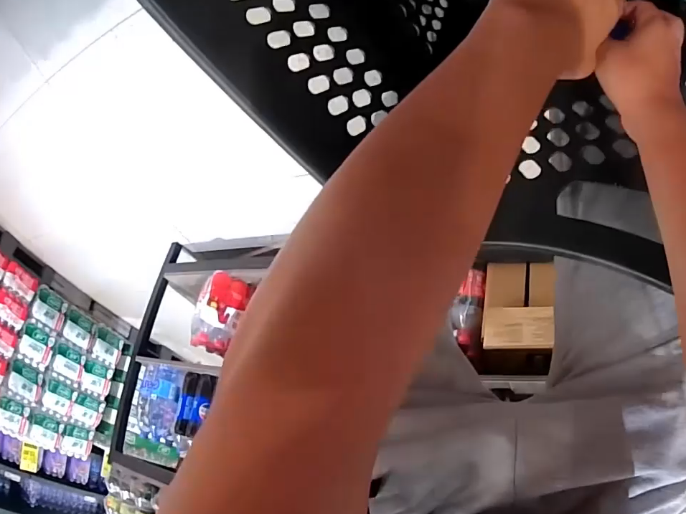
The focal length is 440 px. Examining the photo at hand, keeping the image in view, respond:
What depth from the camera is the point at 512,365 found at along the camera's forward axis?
100.8 cm

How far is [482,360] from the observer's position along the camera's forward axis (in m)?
1.013

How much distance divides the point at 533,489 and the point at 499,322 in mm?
688

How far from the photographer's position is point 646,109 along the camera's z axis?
0.730ft

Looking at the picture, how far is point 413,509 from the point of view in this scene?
1.161 feet

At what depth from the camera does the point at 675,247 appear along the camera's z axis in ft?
0.643

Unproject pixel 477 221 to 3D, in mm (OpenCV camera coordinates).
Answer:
(52, -14, 166)

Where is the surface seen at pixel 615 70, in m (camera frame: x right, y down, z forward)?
(0.175, -0.137, 0.244)

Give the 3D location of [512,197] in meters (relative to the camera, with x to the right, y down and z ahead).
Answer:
(0.147, -0.055, 0.368)

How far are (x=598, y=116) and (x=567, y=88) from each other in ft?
0.253

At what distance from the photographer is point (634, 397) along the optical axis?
0.280 m

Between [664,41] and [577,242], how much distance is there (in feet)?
0.596

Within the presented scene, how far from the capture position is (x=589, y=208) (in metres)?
0.426

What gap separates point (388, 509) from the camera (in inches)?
14.37

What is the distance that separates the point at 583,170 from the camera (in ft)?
1.071
